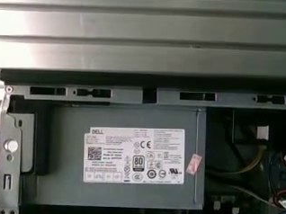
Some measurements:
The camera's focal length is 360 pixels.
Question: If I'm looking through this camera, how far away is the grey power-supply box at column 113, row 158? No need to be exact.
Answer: 28 cm or so.

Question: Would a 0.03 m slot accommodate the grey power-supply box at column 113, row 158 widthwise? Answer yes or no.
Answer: No.

